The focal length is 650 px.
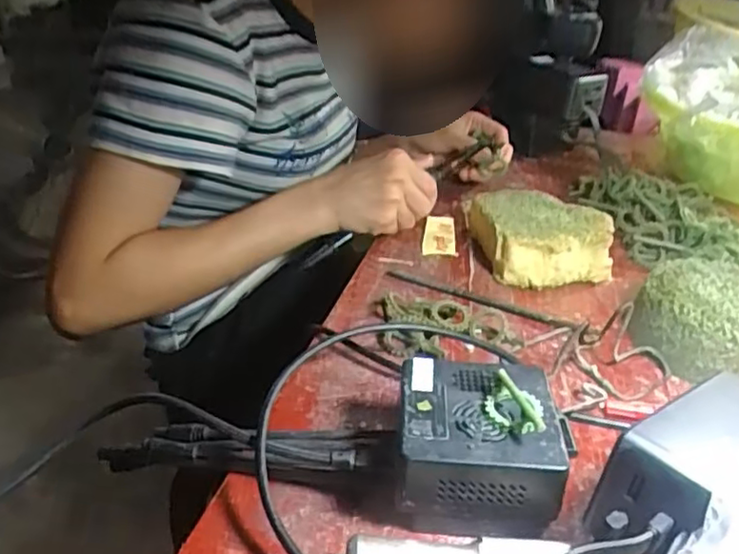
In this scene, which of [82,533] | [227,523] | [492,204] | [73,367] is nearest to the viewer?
[227,523]

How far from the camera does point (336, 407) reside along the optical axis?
15.44 inches

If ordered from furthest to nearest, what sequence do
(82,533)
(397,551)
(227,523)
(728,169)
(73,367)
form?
1. (73,367)
2. (82,533)
3. (728,169)
4. (227,523)
5. (397,551)

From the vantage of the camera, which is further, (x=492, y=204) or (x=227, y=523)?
(x=492, y=204)

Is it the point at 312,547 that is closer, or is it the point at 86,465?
the point at 312,547

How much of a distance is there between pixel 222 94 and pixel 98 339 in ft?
4.91

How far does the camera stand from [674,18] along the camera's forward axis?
120.1 cm

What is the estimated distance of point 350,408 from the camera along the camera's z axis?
0.39 m

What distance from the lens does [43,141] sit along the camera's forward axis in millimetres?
2127

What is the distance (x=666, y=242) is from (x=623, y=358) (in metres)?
0.19

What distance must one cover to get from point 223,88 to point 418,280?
212mm

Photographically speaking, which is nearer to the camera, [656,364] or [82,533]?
[656,364]

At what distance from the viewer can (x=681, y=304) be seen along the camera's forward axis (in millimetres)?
434

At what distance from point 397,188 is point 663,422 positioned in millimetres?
330

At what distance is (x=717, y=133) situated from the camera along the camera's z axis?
2.126 feet

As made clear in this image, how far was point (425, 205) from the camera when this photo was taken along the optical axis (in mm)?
593

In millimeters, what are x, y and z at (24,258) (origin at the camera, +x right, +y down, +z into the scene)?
(-959, -52, 1820)

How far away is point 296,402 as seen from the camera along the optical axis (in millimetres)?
393

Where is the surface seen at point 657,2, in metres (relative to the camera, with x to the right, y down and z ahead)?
(0.529, -0.504, 1.190)

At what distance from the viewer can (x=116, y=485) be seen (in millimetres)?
1324

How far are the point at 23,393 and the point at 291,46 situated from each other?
1.31 meters

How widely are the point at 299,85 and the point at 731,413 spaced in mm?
480

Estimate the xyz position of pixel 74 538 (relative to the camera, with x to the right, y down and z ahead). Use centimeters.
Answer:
(-54.7, 48.5, 121.5)
